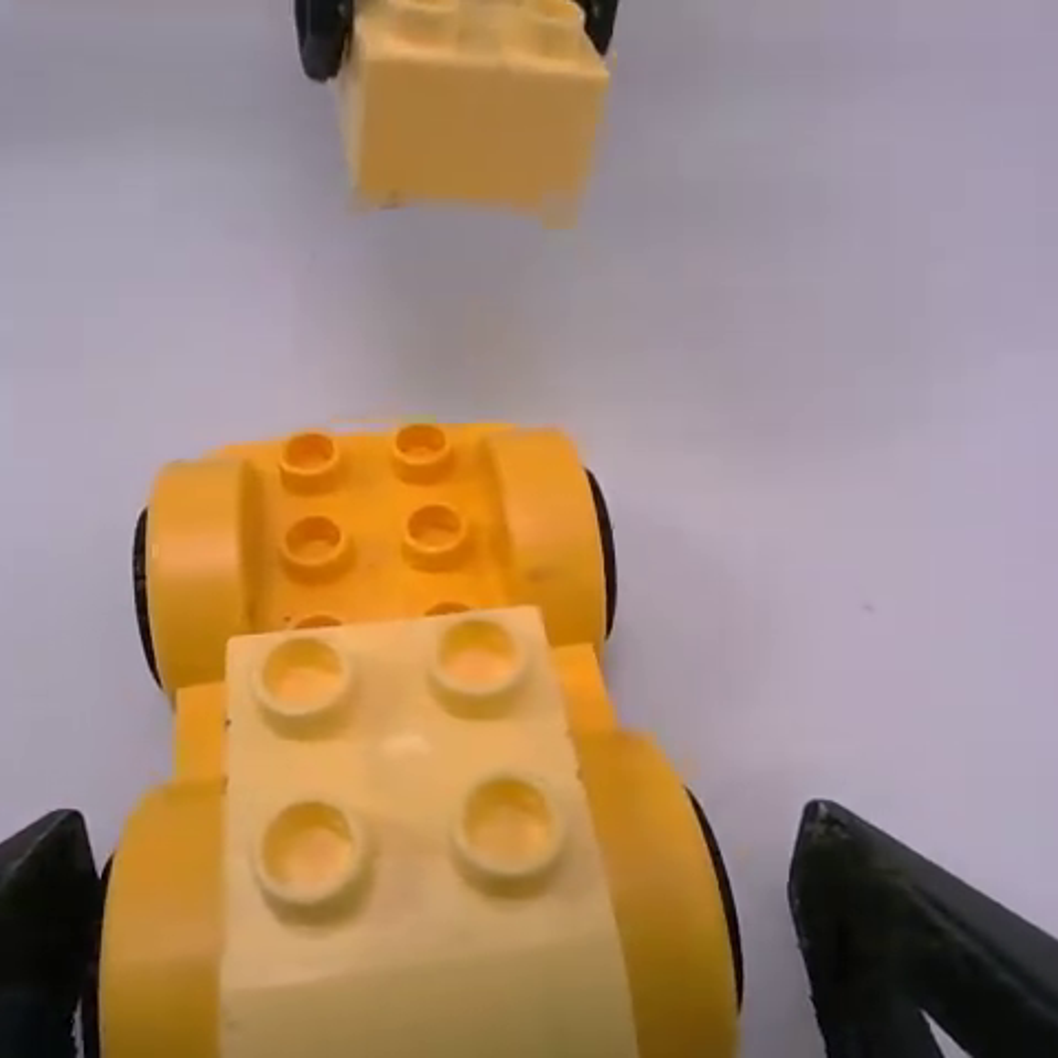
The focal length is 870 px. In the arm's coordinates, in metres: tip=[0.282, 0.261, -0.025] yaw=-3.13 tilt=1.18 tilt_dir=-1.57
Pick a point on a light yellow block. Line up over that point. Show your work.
Light yellow block: at (404, 858)
Spot straight below the gripper: (445, 856)
Gap right in the image: about -0.003 m
Gap up in the image: about -0.009 m
Image right, in the arm's axes = (cos(yaw), sin(yaw)) = (cos(-3.13), sin(-3.13)) = (-1.000, -0.012)
Image up, in the arm's axes = (-sin(yaw), cos(yaw)) = (0.012, -1.000)
Move = gap right * image right + gap up * image up = -0.003 * (-1.000, -0.012) + (-0.009) * (0.012, -1.000) = (0.003, 0.009) m
Target = tip + move = (0.282, 0.261) + (0.003, 0.009) = (0.285, 0.270) m
Length of the move = sqrt(0.003^2 + 0.009^2) = 0.009 m
Lined up before the move (within 0.02 m)? 0.009 < 0.02, so yes
